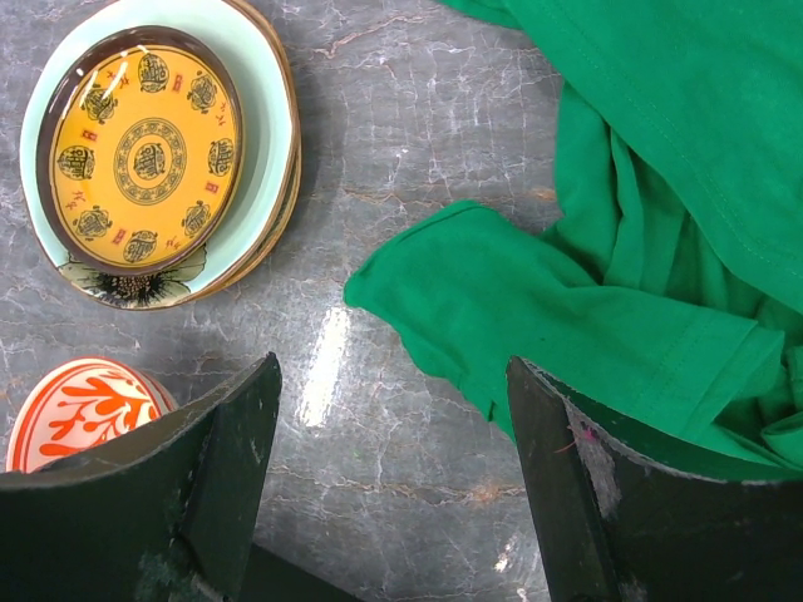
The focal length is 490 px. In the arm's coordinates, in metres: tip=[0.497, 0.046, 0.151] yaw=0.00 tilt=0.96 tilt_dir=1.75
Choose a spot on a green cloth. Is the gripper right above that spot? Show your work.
Green cloth: pixel (656, 300)
Spot straight below the gripper: (441, 358)
Offset right in the image ≈ 0.098 m
Offset up in the image ≈ 0.026 m
Image right, in the arm's axes = (cos(yaw), sin(yaw)) = (cos(0.00), sin(0.00)) = (1.000, 0.000)
Image up, in the arm's axes = (-sin(yaw), cos(yaw)) = (0.000, 1.000)
Move = offset right × image right + offset up × image up = 0.098 × (1.000, 0.000) + 0.026 × (0.000, 1.000) = (0.098, 0.026) m
New position = tip + move = (0.497, 0.046) + (0.098, 0.026) = (0.595, 0.072) m
Distance to move = √(0.098² + 0.026²) = 0.101 m
Lined up (within 0.02 m)? 0.101 ≥ 0.02, so no
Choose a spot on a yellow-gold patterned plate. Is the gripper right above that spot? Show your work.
Yellow-gold patterned plate: pixel (141, 144)
Spot straight below the gripper: (441, 358)
Offset right in the image ≈ -0.192 m
Offset up in the image ≈ 0.132 m
Image right, in the arm's axes = (cos(yaw), sin(yaw)) = (cos(0.00), sin(0.00)) = (1.000, 0.000)
Image up, in the arm's axes = (-sin(yaw), cos(yaw)) = (0.000, 1.000)
Move = offset right × image right + offset up × image up = -0.192 × (1.000, 0.000) + 0.132 × (0.000, 1.000) = (-0.192, 0.132) m
New position = tip + move = (0.497, 0.046) + (-0.192, 0.132) = (0.305, 0.178) m
Distance to move = √((-0.192)² + 0.132²) = 0.233 m
Lined up (within 0.02 m)? 0.233 ≥ 0.02, so no
